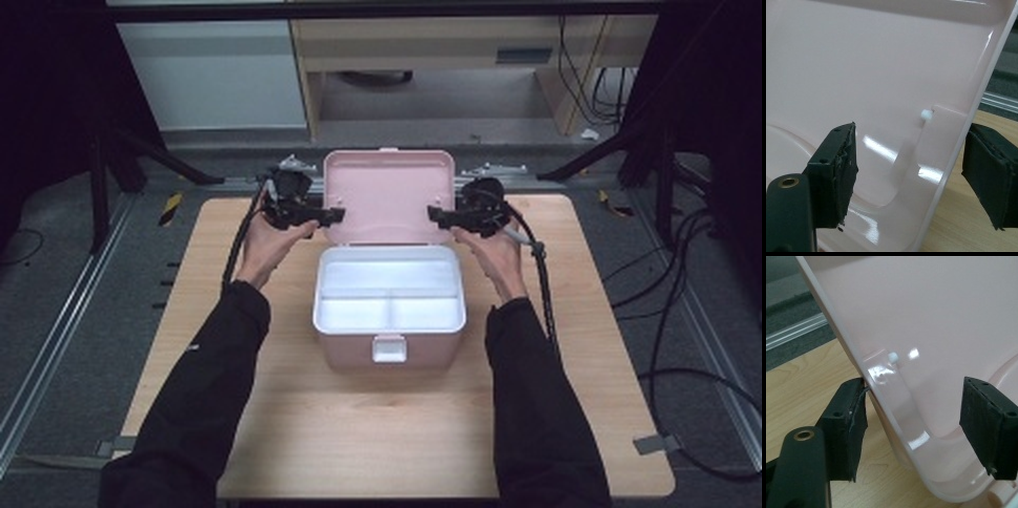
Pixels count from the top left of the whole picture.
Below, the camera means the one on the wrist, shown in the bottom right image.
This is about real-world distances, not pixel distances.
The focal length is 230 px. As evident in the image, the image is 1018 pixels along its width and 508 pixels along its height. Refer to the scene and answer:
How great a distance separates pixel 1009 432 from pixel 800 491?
0.199 ft

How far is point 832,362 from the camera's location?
1.019 ft

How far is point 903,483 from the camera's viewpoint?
0.232m

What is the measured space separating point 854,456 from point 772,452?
203mm

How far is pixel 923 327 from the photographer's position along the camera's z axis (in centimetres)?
16.3

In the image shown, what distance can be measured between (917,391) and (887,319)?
2.07 inches

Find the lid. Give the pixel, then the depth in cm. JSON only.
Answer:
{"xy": [983, 319], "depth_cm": 18.2}

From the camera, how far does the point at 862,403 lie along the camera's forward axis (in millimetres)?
87

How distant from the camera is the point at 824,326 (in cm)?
117.7

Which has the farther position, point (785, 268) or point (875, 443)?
point (785, 268)

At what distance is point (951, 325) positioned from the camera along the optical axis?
171 mm

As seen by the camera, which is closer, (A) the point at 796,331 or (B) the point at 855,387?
(B) the point at 855,387

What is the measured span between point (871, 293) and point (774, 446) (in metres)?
0.196

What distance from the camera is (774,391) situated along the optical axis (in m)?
0.279

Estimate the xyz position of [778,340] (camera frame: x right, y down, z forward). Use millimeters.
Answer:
(-542, -198, 1078)

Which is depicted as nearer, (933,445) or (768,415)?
(933,445)

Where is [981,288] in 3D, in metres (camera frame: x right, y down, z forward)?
(0.072, -0.074, 0.182)

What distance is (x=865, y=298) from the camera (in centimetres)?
13.9
